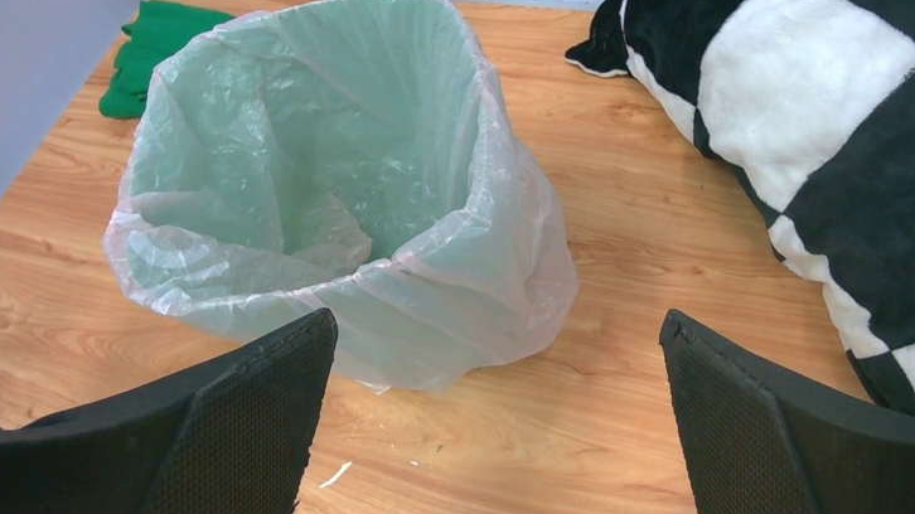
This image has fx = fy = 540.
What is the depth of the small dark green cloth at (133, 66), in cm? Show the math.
True span ≈ 17.1 cm
Edges: (100, 102), (191, 6)
Apparent span = sqrt((191 - 100)^2 + (102 - 6)^2) = 132 px
Distance = focal length * true span / apparent span = 540 * 17.1 / 132 = 70.0 cm
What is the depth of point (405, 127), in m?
0.456
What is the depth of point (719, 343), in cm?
11.6
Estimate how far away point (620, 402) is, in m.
0.476
